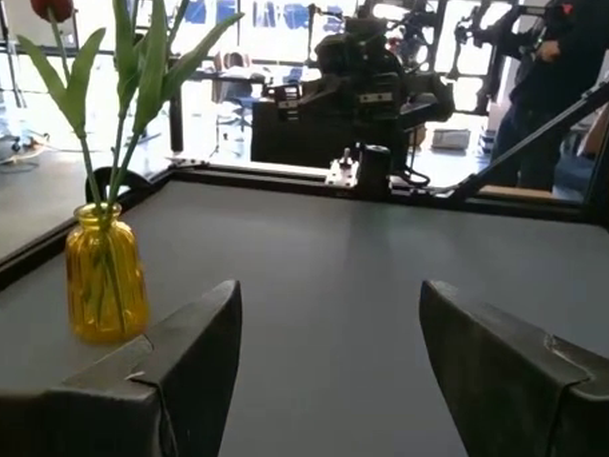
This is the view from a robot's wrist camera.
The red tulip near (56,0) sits 0.39 m from the gripper's fingertips.
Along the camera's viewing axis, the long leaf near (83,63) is 0.37 m out.
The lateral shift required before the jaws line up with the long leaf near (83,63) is 0.19 m to the left.
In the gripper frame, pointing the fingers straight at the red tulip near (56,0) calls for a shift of 0.21 m to the left and 0.11 m up.
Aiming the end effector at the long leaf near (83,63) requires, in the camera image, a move up.
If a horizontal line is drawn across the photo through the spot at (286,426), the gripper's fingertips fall above it.
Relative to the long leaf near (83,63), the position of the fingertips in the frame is lower.
